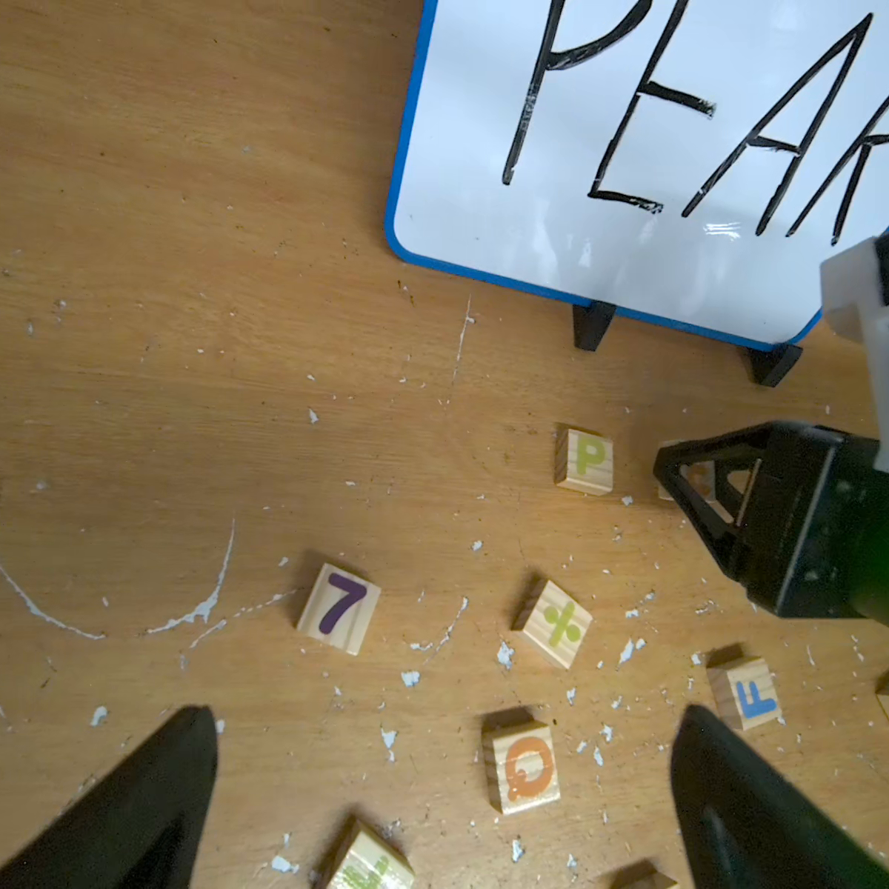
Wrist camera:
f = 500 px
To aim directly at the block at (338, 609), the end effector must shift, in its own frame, down.
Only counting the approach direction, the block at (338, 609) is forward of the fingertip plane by 106 mm.
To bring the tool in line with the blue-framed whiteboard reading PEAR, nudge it right.
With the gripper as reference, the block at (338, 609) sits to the left.
